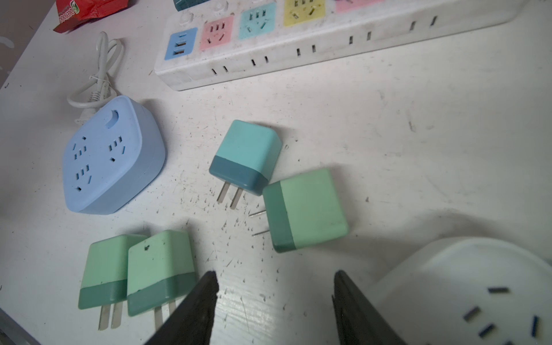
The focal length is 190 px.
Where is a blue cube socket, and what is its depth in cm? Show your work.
Position in the image: (244, 161)
Endpoints: (234, 185), (260, 125)
Apparent size = sqrt((260 - 234)**2 + (185 - 125)**2) = 65 px
True size ~ 4.5 cm
Distance from the camera = focal length * true size / apparent size = 190 * 4.5 / 65 = 13.2 cm
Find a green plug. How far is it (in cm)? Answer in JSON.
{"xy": [104, 277], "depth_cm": 14.6}
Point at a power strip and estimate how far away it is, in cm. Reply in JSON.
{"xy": [223, 41], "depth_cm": 17.8}
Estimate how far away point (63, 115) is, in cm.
28.8
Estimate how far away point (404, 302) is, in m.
0.087
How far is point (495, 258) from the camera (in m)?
0.083
